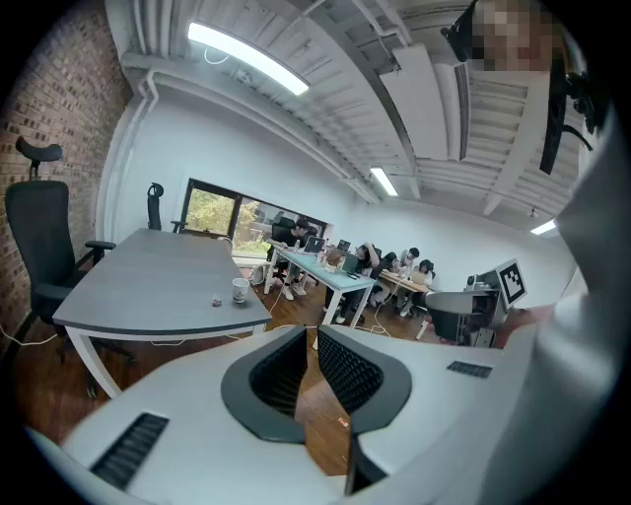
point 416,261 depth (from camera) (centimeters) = 345
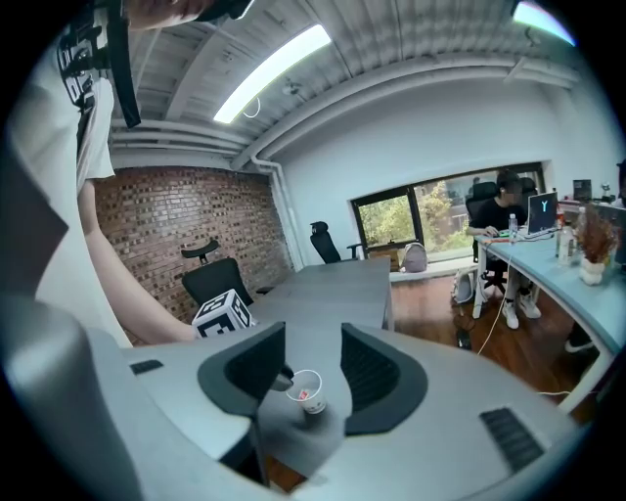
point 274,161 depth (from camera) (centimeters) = 248
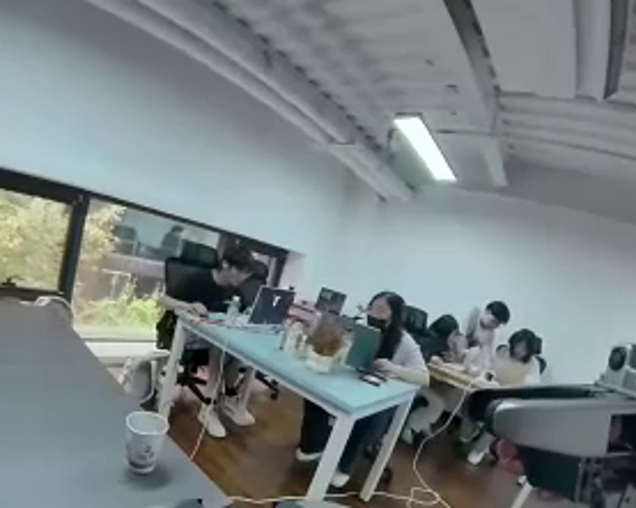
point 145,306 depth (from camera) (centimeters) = 280
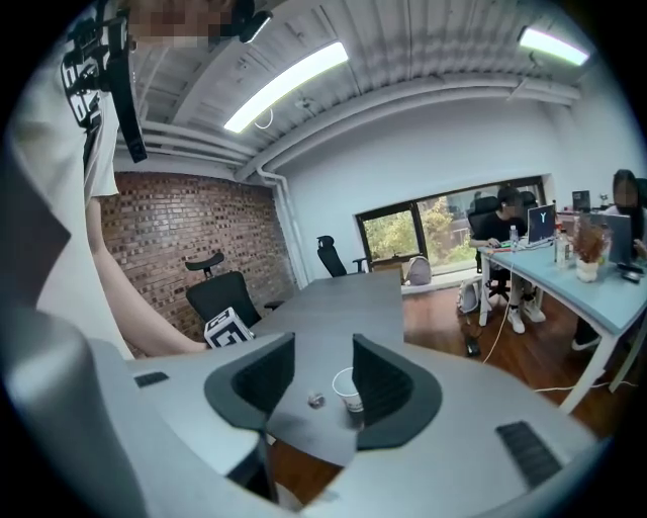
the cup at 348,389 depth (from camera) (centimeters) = 28
